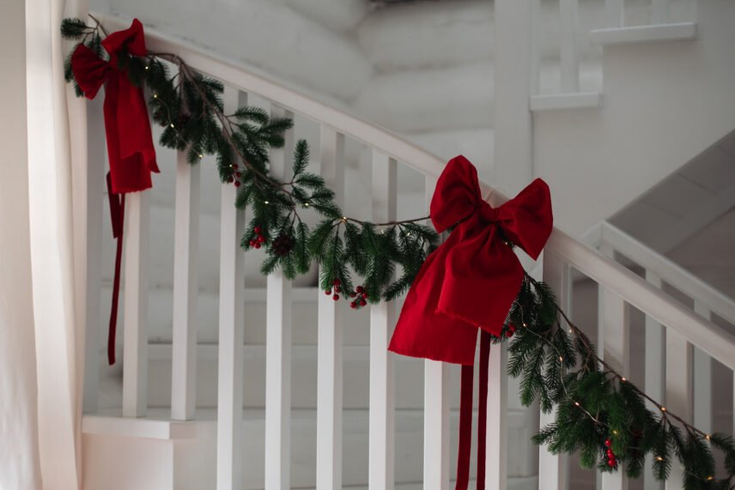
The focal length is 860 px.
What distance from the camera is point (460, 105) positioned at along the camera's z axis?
13.2ft

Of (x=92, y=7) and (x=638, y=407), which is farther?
(x=92, y=7)

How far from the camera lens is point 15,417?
5.94ft

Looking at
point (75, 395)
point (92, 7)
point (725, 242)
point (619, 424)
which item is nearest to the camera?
point (619, 424)

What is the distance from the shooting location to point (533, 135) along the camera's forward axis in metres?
2.77

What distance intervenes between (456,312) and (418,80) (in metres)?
2.72

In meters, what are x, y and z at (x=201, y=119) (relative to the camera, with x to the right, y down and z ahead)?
(-0.38, -0.29, 1.96)

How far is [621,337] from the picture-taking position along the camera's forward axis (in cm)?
168

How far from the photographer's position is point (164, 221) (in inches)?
110

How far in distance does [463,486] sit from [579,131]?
1404mm

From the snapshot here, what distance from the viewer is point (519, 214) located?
1612 mm

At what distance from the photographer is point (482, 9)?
4.03 metres

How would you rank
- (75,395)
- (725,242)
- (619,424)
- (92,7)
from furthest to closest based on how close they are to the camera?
(725,242) → (92,7) → (75,395) → (619,424)

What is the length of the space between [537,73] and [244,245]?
1.44m

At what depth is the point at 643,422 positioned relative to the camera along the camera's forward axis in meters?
1.61

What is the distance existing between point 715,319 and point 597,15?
1.44 metres

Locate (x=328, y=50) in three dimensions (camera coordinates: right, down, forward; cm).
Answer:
(-18, -89, 392)

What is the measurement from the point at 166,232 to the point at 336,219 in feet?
3.77

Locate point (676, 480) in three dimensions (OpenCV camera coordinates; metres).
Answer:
(0.57, 0.44, 1.60)

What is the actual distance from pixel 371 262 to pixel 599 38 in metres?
1.30

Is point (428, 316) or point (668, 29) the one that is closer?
point (428, 316)

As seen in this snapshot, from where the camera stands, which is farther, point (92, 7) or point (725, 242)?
point (725, 242)

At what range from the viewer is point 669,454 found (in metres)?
1.59
